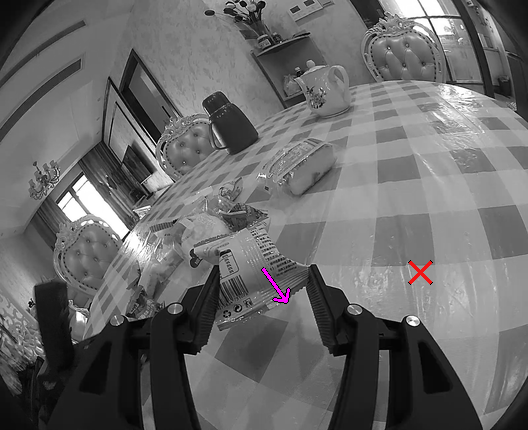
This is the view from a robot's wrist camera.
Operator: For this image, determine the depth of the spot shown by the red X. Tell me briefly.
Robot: The camera is 11.5 cm from the spot shown by the red X.
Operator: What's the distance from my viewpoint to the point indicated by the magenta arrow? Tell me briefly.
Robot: I'd say 16.4 cm.
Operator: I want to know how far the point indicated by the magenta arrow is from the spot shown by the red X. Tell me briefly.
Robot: Around 11.4 cm, point to point.
